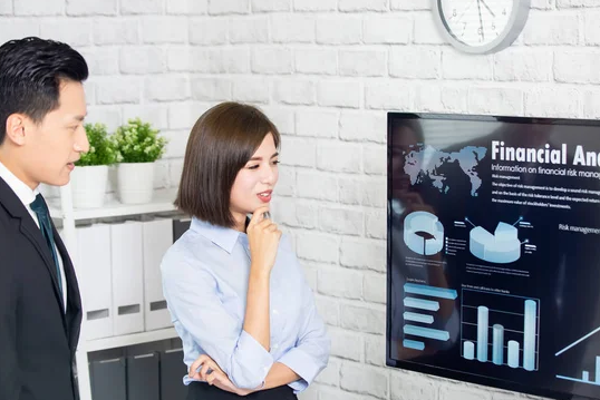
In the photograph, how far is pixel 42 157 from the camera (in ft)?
6.03

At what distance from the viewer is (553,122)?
205 cm

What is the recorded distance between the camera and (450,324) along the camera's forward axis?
7.40 ft

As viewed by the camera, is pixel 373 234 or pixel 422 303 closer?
pixel 422 303

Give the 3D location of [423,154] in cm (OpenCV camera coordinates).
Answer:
(30, -11, 227)

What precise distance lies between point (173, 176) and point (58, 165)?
1.64 metres

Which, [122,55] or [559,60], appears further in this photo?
[122,55]

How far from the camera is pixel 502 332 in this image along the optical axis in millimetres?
2164

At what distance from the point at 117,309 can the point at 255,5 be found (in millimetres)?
1154

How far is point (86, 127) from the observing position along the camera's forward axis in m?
3.08

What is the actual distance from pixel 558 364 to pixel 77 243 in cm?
157

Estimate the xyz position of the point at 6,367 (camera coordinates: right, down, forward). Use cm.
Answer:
(-54, 31, 169)

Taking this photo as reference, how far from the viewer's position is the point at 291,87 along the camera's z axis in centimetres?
315

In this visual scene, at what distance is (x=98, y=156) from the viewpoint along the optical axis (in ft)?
9.94

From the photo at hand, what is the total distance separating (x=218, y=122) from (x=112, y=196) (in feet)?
3.88

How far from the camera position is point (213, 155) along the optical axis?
2.23m

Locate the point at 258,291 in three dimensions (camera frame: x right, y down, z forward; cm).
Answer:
(-10, 21, 215)

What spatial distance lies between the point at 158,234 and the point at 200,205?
90cm

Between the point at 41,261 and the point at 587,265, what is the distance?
1155 mm

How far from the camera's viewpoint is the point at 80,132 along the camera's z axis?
1.91 meters
